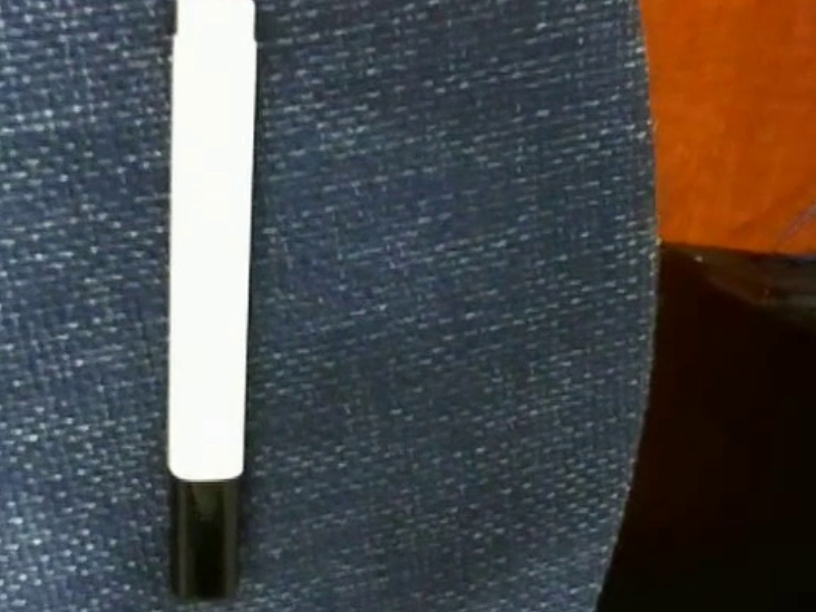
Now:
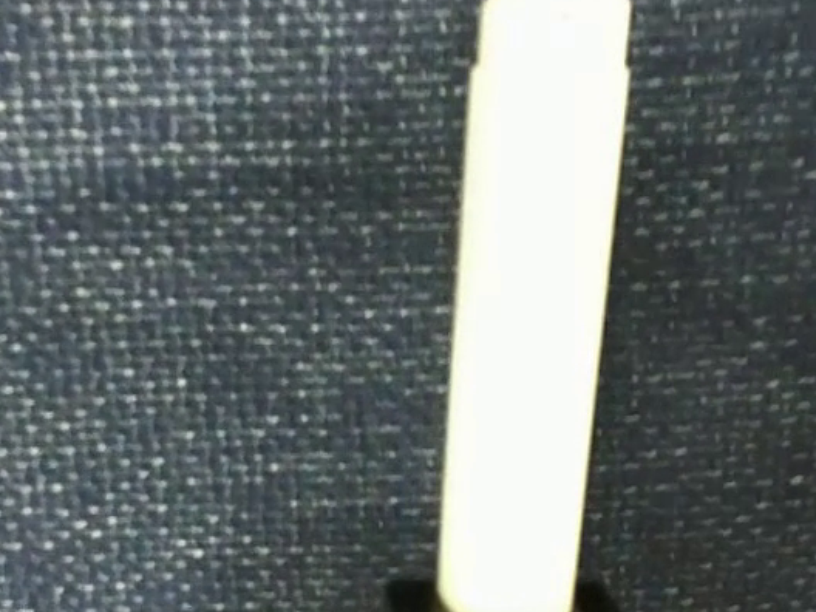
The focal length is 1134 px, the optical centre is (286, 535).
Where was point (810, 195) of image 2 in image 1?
[441, 105]
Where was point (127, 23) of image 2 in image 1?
out of view
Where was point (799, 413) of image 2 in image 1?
[462, 266]
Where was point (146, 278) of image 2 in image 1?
out of view
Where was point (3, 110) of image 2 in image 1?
out of view
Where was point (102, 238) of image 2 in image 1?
out of view
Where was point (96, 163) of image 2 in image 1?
out of view
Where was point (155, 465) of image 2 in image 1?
out of view
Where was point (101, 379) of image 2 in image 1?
out of view
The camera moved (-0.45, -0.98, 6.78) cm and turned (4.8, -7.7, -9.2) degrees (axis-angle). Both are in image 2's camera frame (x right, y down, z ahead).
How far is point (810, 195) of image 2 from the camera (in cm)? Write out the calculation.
In image 1: (441, 105)
Lens distortion: small
Corrected for the turn = (441, 105) rotated by (-4.8, 7.7, 9.2) degrees = (654, 241)
Shift in x = 654 - 810 = -156 px
Pixels from centre = 654 - 286 = 368 px
Depth = (focal length * move right - pixels from centre * move ahead) / shift = (1134 * (-0.45) - 368 * 6.78) / (-156) = (-510.3 - 2495.04) / (-156) = -3005.34 / (-156) = 19.3 cm
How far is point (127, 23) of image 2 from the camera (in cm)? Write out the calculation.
In image 1: out of view, so can't triangulate
Depth ≈ 18.0 cm
